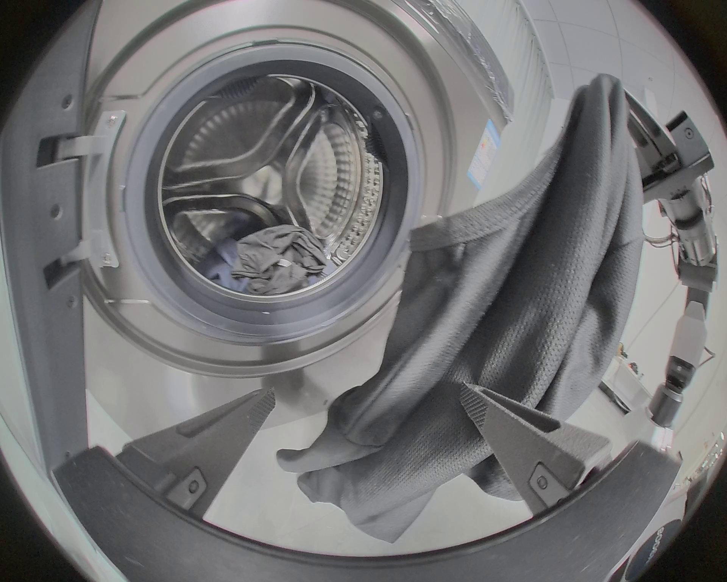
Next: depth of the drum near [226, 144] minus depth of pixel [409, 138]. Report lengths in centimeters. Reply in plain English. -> By about 9.8 cm.
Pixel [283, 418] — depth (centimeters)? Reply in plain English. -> Somewhere near 36.7 cm.
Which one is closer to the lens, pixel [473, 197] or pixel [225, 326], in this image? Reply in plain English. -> Pixel [225, 326] is closer to the camera.
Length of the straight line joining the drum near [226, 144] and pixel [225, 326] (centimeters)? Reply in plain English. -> Around 36.2 cm.
